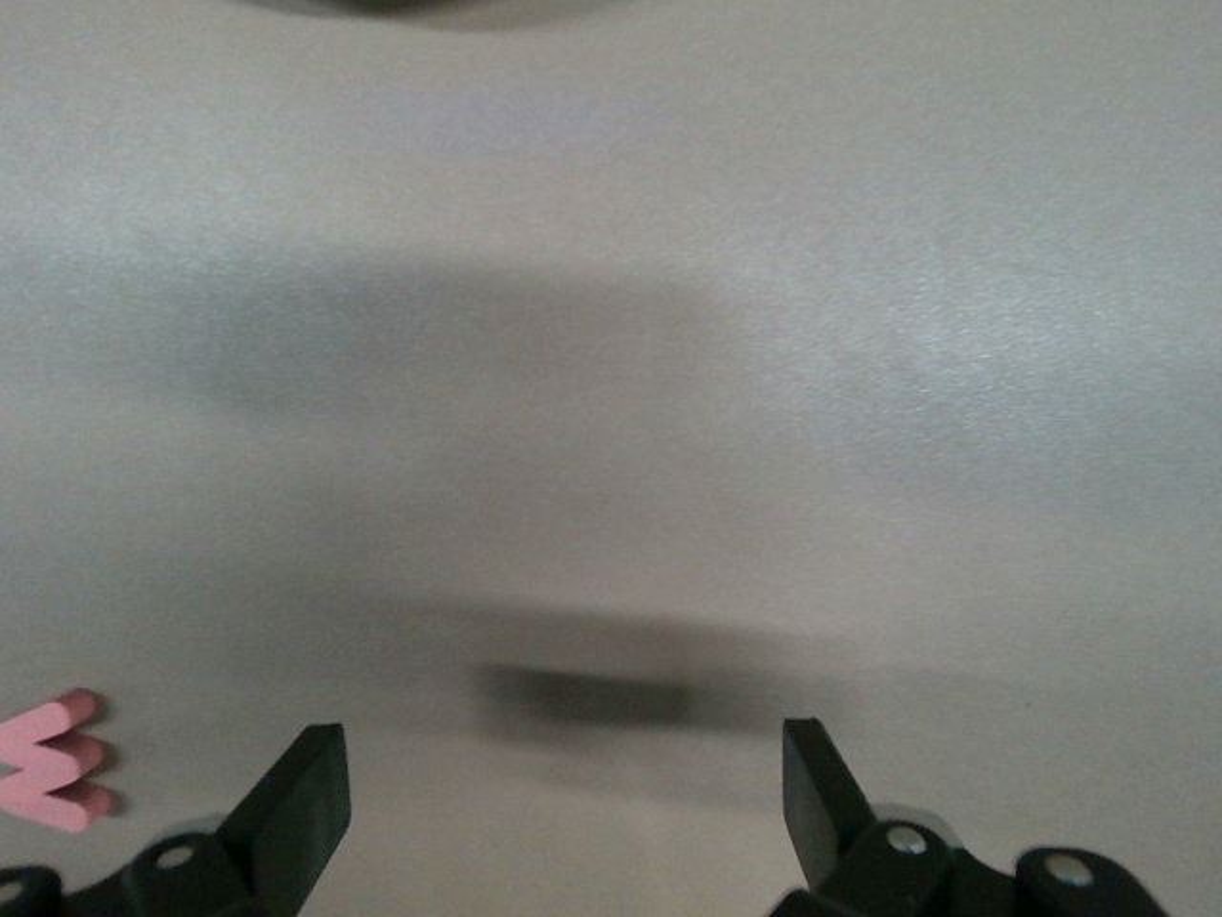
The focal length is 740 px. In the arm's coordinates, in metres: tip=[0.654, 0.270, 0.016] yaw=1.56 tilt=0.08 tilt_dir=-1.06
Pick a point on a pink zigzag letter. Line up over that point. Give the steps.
Pink zigzag letter: pixel (52, 755)
Going straight down, the gripper lands at: (576, 690)
Gap right in the image: about -0.135 m
Gap up in the image: about -0.016 m
Image right, in the arm's axes = (cos(yaw), sin(yaw)) = (cos(1.56), sin(1.56)) = (0.011, 1.000)
Image up, in the arm's axes = (-sin(yaw), cos(yaw)) = (-1.000, 0.011)
Move = gap right * image right + gap up * image up = -0.135 * (0.011, 1.000) + (-0.016) * (-1.000, 0.011) = (0.015, -0.135) m
New position = tip + move = (0.654, 0.270) + (0.015, -0.135) = (0.669, 0.135) m
Length of the move = sqrt(0.015^2 + (-0.135)^2) = 0.136 m
Already lined up (within 0.02 m)? 0.136 >= 0.02, so no
